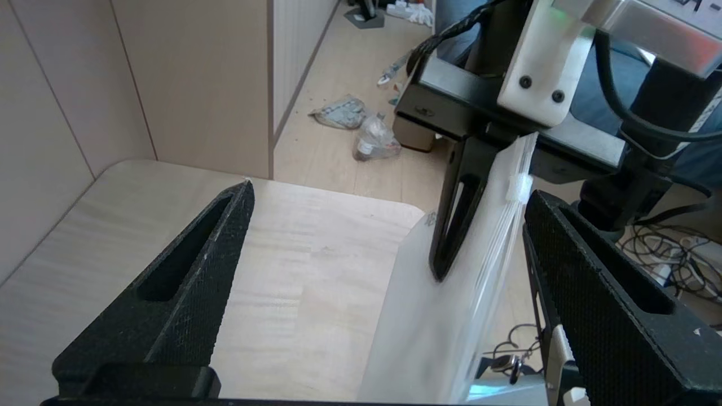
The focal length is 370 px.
please estimate depth for the spot at pixel (246, 17)
Answer in a sentence.

The range from the camera to the spot at pixel (246, 17) is 28.4 cm.

Based on this photo, what's the distance between the spot at pixel (258, 358) and the spot at pixel (90, 129)? Answer in a sentence.

distance from the spot at pixel (258, 358) to the spot at pixel (90, 129) is roughly 26.9 cm

What's the camera's distance to the spot at pixel (90, 129)? Answer in a sentence.

The camera sees the spot at pixel (90, 129) at a depth of 34.3 cm.

Can you estimate how far the spot at pixel (355, 349) is from the spot at pixel (246, 17)? Answer in a sentence.

The spot at pixel (246, 17) and the spot at pixel (355, 349) are 27.6 cm apart.

Is the spot at pixel (355, 349) nearer the camera than the spot at pixel (299, 230) is? Answer yes or no.

yes

What distance is the spot at pixel (423, 110) from the camera at? Answer in a sentence.

The spot at pixel (423, 110) has a depth from the camera of 18.4 cm.

Estimate the distance between the camera and the spot at pixel (258, 358). Answer in a sentence.

Looking through the camera, the spot at pixel (258, 358) is about 27.5 cm away.

Need depth of the spot at pixel (33, 370) from the camera. Answer in a sentence.

The picture puts the spot at pixel (33, 370) at a depth of 24.6 cm.

